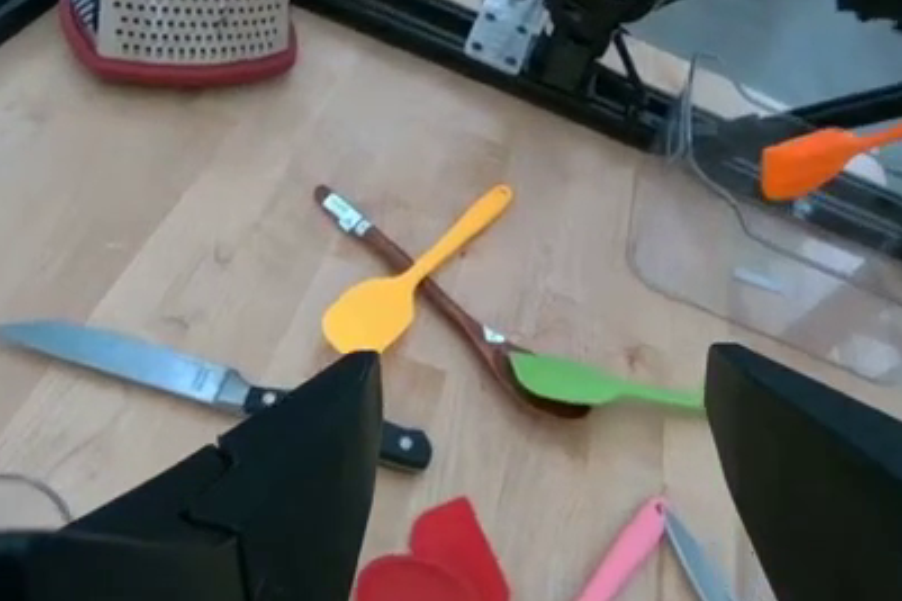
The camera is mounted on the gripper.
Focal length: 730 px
Q: How far must I push the gripper forward so the fingertips line up with the green plastic spoon at <558, 379> (centimetres)? A rough figure will do. Use a full sentence.
A: Projected onto the approach axis, the distance from the fingertips to the green plastic spoon at <558, 379> comes to 28cm.
Q: Side of the green plastic spoon at <558, 379> with respect to the end effector: left or right? Use a full sentence.
A: With the gripper as reference, the green plastic spoon at <558, 379> sits to the right.
Q: Hey, is the brown spoon at <493, 347> within 20cm of your fingertips right now? Write 1 for yes and 0 for no.
A: 0
Q: Camera view: the yellow plastic spatula at <367, 316> left or right of the gripper? Use a full sentence.
A: In the photo, the yellow plastic spatula at <367, 316> is found to the left of the gripper.
Q: Work out how far the gripper fingertips are from the black-handled steel knife. In centimetres, please. A rough figure will do. Reply in plain English.
A: Straight-line range from the fingertips to the black-handled steel knife: 32cm.
